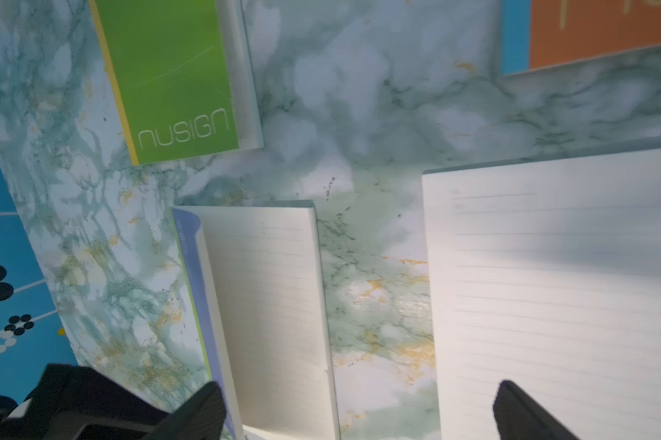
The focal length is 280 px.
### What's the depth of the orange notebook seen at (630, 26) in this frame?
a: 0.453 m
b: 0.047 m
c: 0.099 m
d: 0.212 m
c

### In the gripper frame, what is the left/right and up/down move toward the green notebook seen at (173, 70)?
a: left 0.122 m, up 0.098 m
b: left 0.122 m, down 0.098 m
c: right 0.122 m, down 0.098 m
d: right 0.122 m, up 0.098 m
a

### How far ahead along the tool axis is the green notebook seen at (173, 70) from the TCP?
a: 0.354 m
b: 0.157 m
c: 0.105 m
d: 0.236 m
b

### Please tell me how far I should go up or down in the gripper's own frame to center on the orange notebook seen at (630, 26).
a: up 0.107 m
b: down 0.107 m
a

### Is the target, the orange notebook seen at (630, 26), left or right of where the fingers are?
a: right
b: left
a

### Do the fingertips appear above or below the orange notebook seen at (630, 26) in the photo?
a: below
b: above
a

